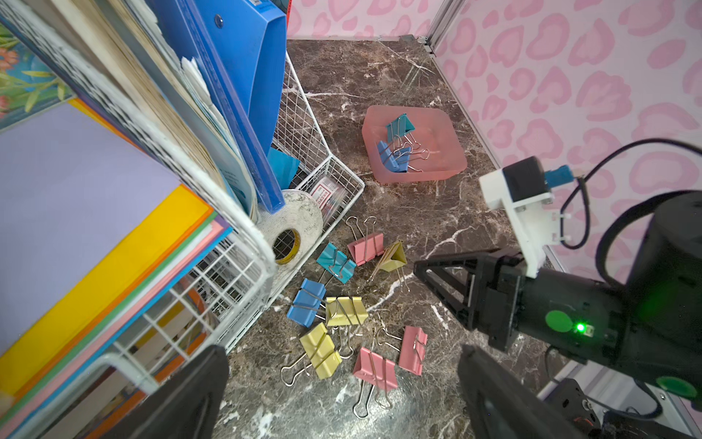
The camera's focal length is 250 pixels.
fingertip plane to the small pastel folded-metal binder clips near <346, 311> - 17 cm
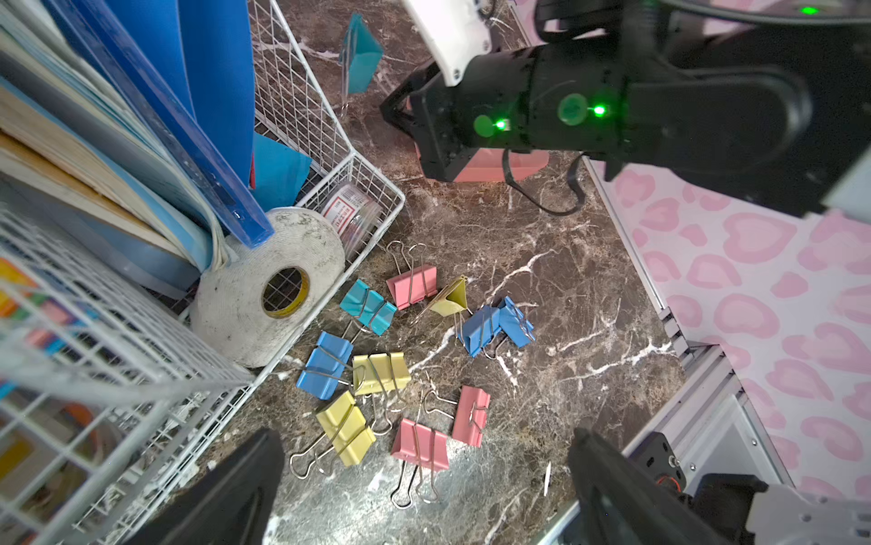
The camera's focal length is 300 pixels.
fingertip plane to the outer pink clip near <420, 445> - 13 cm
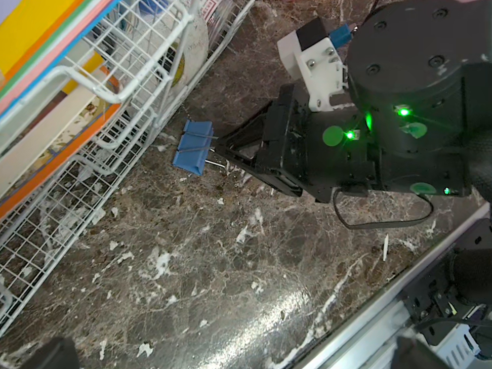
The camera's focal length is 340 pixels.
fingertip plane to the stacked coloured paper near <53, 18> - 9 cm
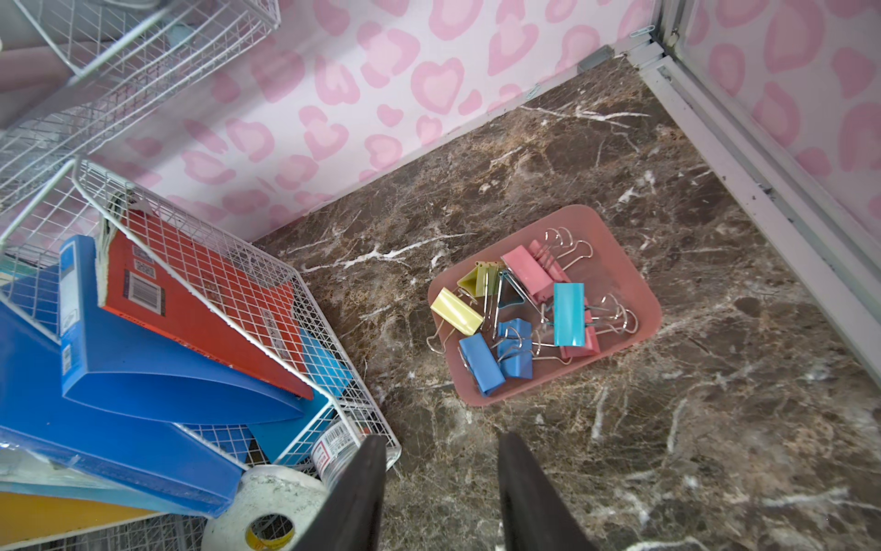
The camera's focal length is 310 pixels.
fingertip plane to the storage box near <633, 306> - 18 cm
